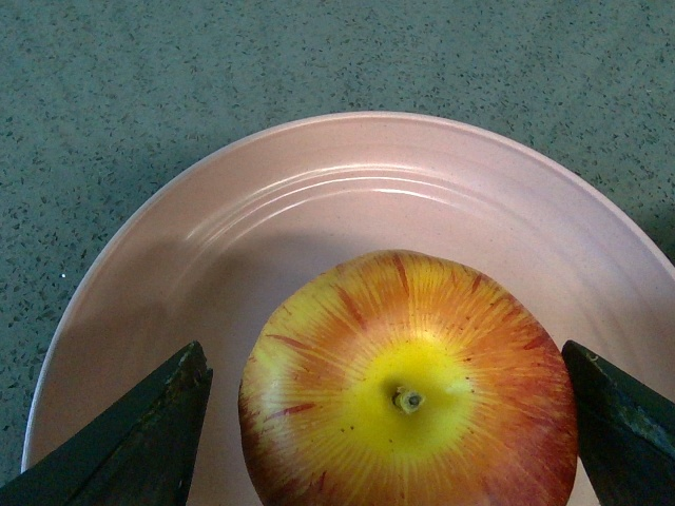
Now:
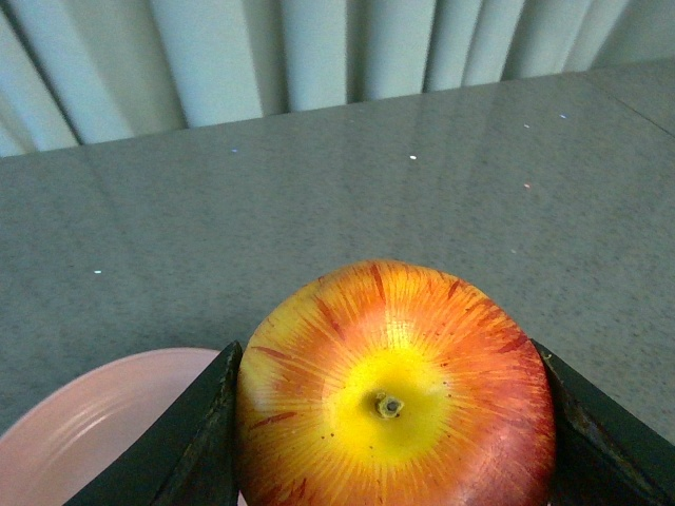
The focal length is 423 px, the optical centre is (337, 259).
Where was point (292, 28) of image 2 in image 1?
out of view
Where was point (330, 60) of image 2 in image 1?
out of view
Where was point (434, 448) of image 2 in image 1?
moved
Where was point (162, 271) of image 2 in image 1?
[374, 20]
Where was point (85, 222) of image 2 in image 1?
out of view
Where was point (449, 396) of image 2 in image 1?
moved
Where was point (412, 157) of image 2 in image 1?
out of view
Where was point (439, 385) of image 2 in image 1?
moved
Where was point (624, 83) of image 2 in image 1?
out of view
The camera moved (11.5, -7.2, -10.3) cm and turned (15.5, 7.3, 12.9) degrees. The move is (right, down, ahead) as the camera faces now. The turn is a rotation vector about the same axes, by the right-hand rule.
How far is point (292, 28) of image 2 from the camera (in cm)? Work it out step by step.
Match in image 1: out of view, so can't triangulate
Depth by eye ≈ 46.1 cm
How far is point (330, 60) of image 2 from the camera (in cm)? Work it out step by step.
Match in image 1: out of view, so can't triangulate
Depth by eye ≈ 48.6 cm
